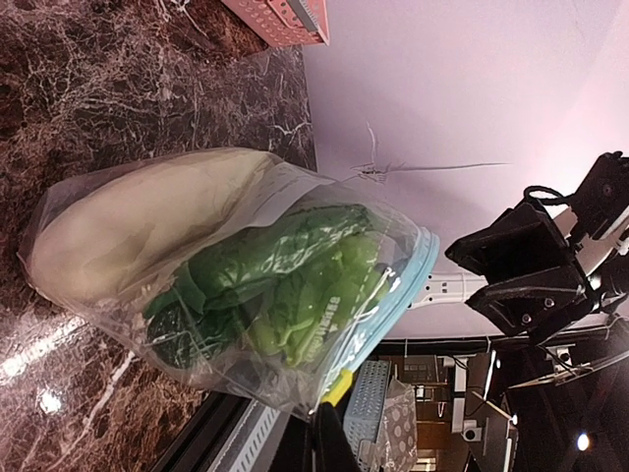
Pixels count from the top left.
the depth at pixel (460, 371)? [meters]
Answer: 0.717
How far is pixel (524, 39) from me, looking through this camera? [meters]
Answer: 0.516
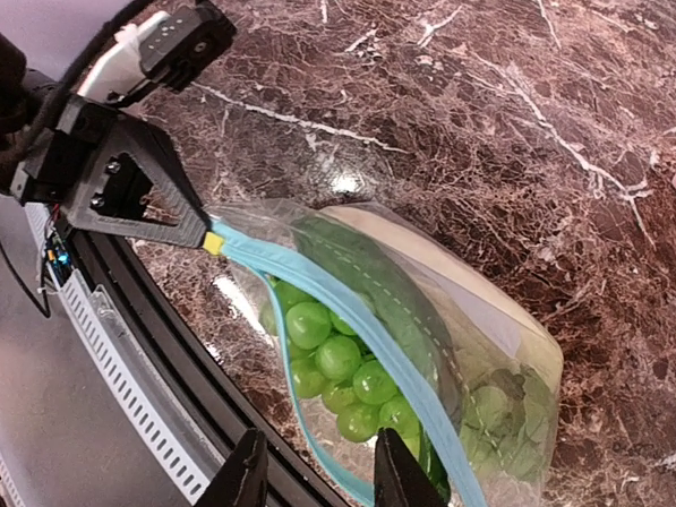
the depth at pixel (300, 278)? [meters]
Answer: 0.144
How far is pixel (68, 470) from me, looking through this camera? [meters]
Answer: 0.348
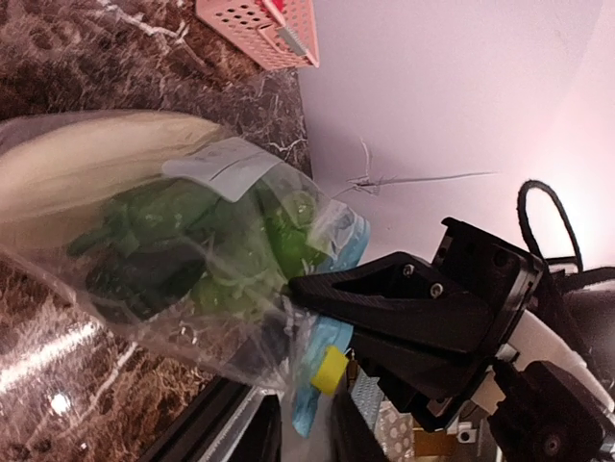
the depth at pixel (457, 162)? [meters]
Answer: 0.642
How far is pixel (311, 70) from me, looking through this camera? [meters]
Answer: 0.687
